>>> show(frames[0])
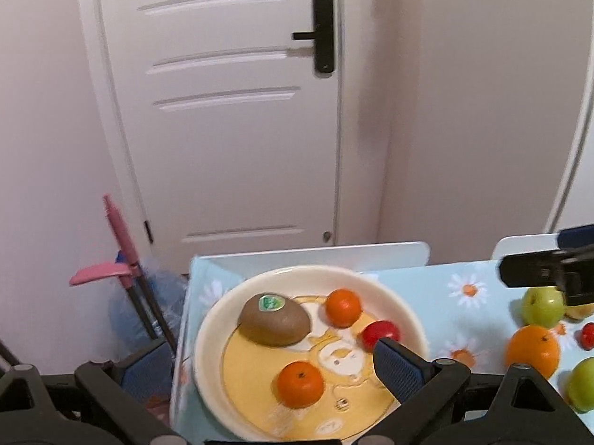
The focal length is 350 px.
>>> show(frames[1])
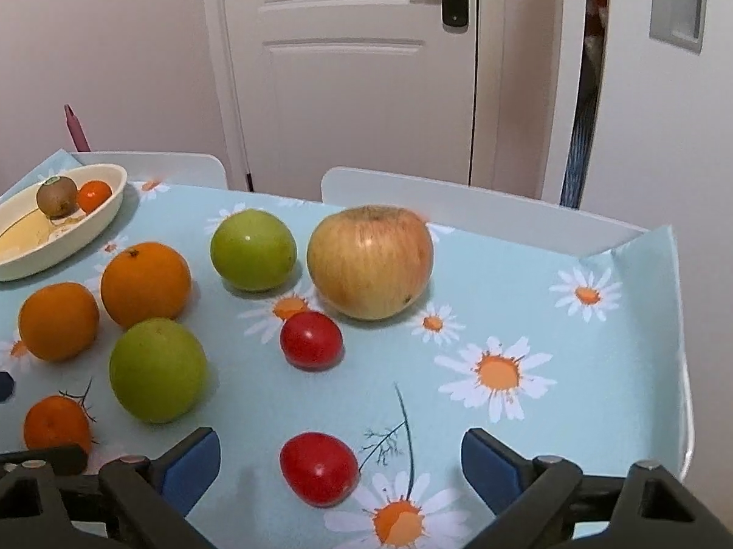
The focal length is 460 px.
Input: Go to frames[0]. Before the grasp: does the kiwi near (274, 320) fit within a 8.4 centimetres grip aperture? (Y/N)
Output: Y
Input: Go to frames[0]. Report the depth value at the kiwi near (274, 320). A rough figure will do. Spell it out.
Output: Thirty-one centimetres
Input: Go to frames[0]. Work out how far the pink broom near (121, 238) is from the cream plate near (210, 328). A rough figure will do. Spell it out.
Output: Twenty-four centimetres
